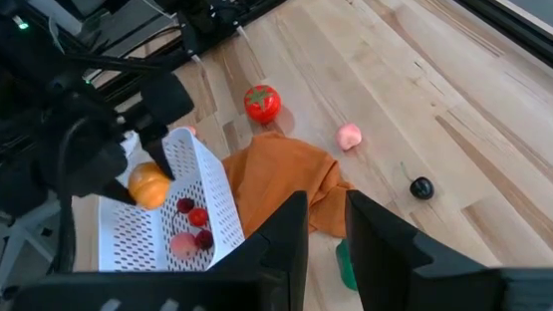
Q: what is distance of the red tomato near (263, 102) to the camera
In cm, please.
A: Maybe 46.4 centimeters.
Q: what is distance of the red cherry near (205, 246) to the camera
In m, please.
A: The red cherry near (205, 246) sits about 0.410 meters away.
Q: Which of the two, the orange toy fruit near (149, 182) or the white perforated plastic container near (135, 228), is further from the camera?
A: The white perforated plastic container, it's more distant.
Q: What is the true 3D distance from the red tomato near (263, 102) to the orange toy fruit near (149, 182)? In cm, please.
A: Roughly 19.2 centimeters in a straight line.
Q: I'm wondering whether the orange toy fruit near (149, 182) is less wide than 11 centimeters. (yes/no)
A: Yes
